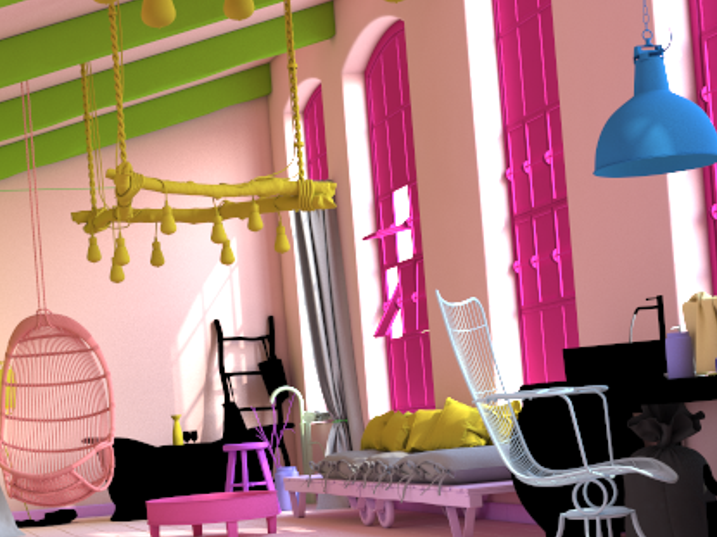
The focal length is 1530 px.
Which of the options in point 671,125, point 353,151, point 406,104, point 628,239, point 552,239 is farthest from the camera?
point 353,151

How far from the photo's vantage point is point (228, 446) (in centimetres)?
1210

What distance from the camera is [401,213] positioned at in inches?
500

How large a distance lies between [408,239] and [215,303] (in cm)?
252

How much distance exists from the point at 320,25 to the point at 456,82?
104 inches

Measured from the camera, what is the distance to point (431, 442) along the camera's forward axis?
9763 millimetres

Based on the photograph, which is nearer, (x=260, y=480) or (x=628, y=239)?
(x=628, y=239)

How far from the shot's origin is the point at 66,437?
13.8 metres

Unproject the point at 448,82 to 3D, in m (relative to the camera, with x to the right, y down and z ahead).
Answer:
(0.58, -1.23, 10.51)

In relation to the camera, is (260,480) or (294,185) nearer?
(294,185)

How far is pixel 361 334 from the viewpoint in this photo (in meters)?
12.5

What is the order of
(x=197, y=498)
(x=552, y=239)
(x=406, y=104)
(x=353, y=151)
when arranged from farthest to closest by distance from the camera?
(x=353, y=151)
(x=406, y=104)
(x=197, y=498)
(x=552, y=239)

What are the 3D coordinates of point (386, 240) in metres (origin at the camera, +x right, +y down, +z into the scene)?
(0.21, -0.21, 12.47)

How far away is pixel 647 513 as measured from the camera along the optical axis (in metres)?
7.01

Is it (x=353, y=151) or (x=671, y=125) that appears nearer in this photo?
(x=671, y=125)

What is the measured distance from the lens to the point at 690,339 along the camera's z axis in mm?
6796

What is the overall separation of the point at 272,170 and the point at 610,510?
8902mm

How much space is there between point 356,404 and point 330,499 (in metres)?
0.81

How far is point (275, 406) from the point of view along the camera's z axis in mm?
14257

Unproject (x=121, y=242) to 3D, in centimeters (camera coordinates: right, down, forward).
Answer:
(-147, -16, 948)

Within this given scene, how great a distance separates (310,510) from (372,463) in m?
2.72

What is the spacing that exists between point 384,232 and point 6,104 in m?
3.09

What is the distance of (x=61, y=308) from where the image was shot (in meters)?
14.0
